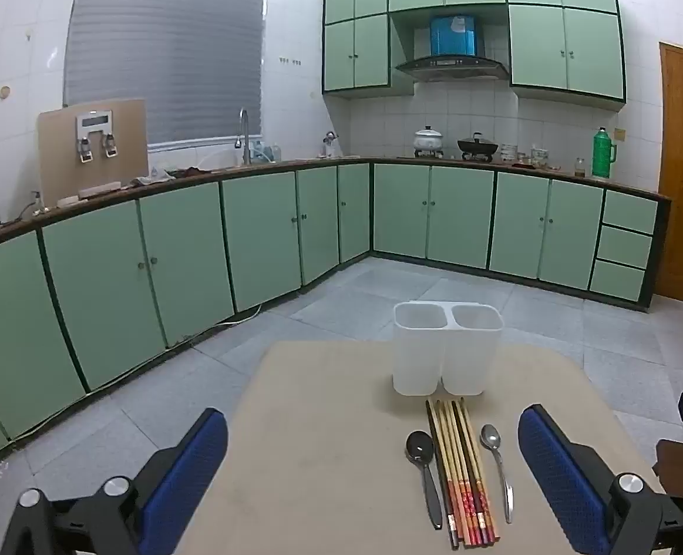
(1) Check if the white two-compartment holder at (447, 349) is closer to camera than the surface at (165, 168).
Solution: Yes
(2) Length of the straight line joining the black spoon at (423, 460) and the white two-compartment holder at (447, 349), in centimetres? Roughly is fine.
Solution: 15
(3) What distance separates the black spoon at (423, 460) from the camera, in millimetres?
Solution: 380
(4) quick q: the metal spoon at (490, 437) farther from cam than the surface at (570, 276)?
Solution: No
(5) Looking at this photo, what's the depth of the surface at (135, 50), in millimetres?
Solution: 1469
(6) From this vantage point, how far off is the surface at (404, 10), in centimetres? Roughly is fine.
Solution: 215
